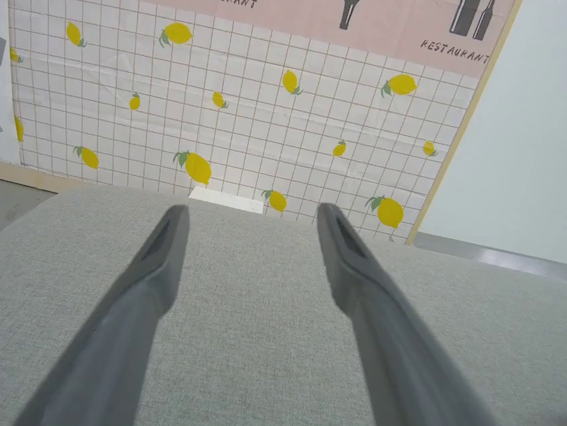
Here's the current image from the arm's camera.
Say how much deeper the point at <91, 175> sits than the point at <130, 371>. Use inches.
34.4 in
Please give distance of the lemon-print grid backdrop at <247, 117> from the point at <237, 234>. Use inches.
21.7 in
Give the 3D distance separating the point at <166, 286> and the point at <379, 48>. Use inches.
34.6 in
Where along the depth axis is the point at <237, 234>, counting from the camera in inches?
15.8 in
